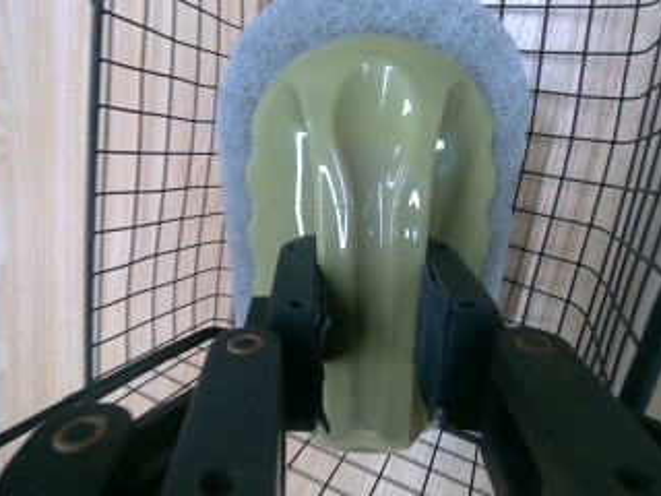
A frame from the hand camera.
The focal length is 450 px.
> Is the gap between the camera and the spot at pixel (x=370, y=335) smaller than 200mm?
yes
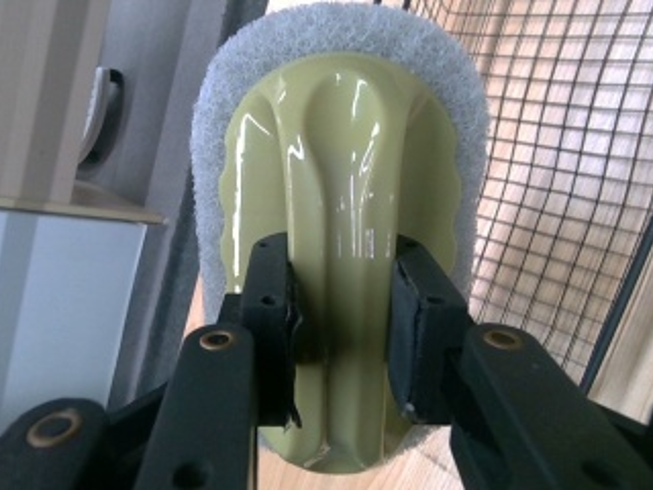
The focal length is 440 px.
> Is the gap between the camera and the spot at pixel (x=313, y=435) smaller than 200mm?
yes
